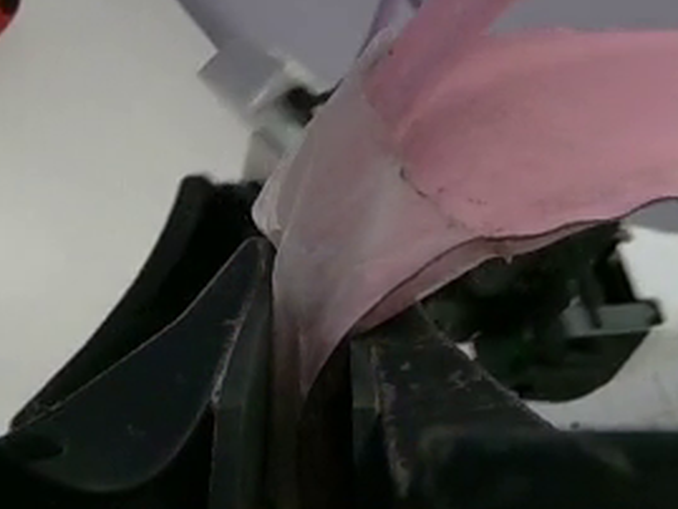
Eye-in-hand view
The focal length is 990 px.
Prompt: Compare the depth of the point at (142, 102) and the flat pink headband at (676, 102); which is closer to the camera?
Response: The flat pink headband at (676, 102).

Prompt: depth of the point at (457, 303)
Round it.
Response: About 43 cm.

Prompt: Work out how far the point at (389, 301) is from the camera's viewpoint. Round it.
Response: About 11 cm.

Prompt: Give the depth of the point at (291, 233) relative to the camera. Round it.
Response: About 13 cm.

Prompt: distance from camera to the point at (548, 13)? Round it.
Response: About 82 cm.

Prompt: For the log: distance between the flat pink headband at (676, 102) and the point at (457, 303)? Round it.
Response: About 31 cm.

Prompt: What distance is the point at (64, 11) from the camera at? Round it.
Response: About 76 cm.

